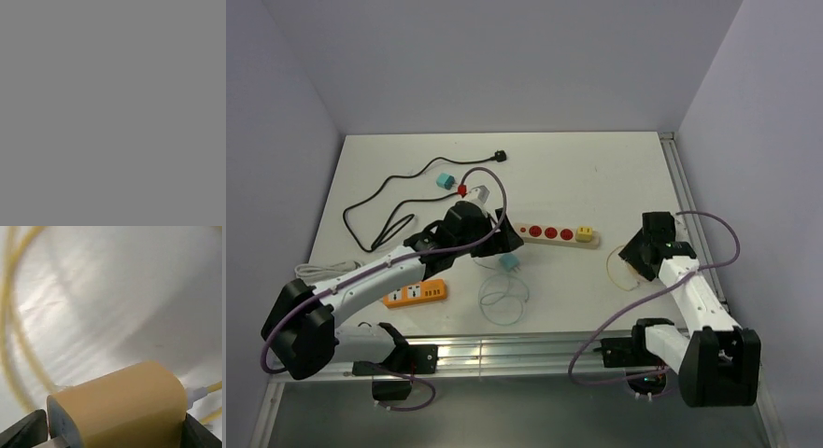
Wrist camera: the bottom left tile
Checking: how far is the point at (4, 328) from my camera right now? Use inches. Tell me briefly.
From the lens, the point at (4, 328) is about 7.6 inches away.
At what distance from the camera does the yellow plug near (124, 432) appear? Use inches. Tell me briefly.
The distance between the lens and the yellow plug near (124, 432) is 4.3 inches.
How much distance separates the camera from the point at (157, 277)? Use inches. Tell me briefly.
Seen from the camera, the point at (157, 277) lies at a depth of 6.5 inches.
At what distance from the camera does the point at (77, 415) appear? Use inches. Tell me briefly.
The point at (77, 415) has a depth from the camera of 4.2 inches.
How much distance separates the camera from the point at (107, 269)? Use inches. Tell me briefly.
The camera sees the point at (107, 269) at a depth of 6.7 inches.
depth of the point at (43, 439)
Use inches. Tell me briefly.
In camera coordinates, the point at (43, 439) has a depth of 5.4 inches.
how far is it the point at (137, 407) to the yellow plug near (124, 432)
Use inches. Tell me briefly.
The 3D distance between the point at (137, 407) and the yellow plug near (124, 432) comes to 0.3 inches.
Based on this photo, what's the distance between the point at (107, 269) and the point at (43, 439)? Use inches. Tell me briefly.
Going straight from the point at (107, 269) to the point at (43, 439) covers 3.3 inches.
